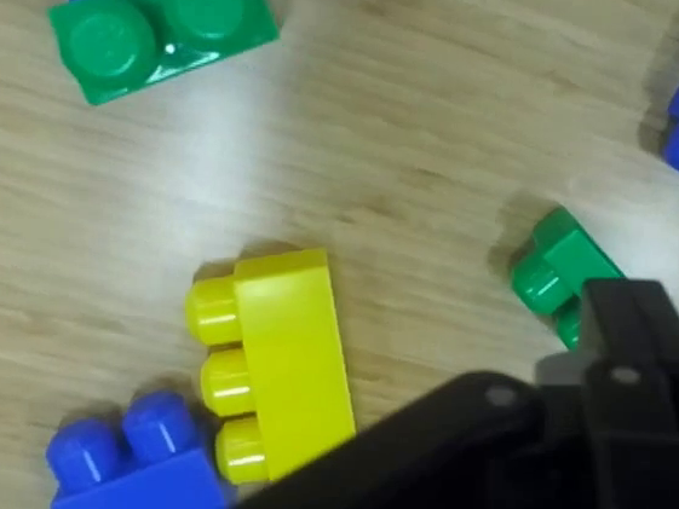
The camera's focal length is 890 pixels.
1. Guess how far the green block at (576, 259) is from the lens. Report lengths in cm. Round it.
Looks like 35 cm.
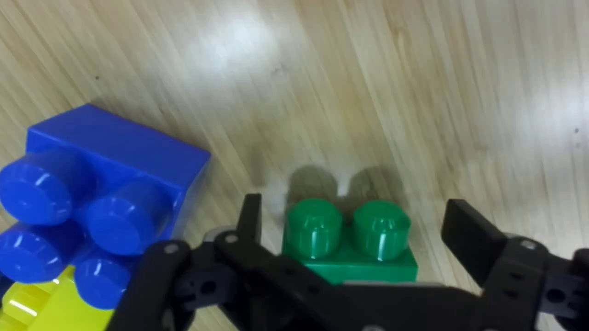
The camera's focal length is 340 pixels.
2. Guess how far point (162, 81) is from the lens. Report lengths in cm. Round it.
Looks like 15 cm.
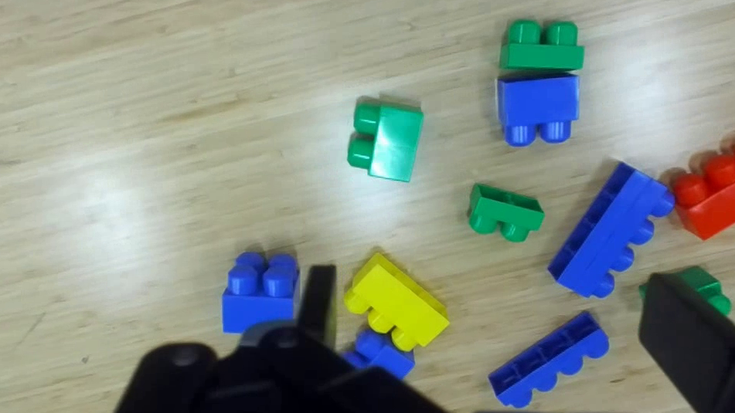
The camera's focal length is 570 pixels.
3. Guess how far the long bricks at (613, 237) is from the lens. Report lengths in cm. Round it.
Looks like 52 cm.
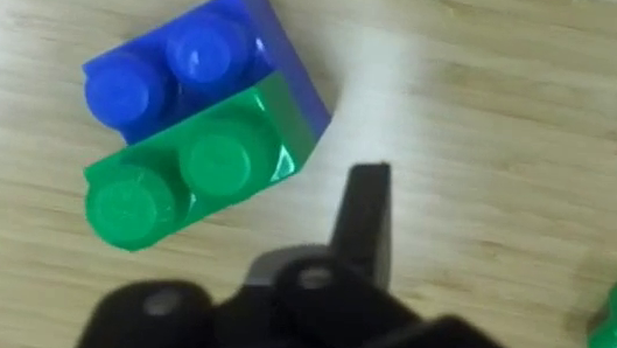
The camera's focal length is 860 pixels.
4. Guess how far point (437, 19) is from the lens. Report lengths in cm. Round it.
Looks like 33 cm.
